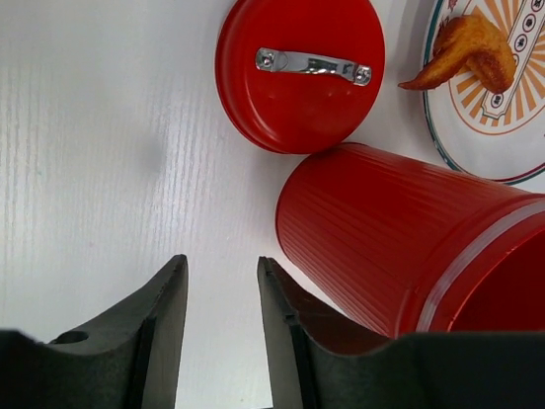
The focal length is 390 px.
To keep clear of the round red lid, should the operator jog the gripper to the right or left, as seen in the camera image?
Left.
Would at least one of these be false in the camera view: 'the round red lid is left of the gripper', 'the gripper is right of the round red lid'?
Yes.
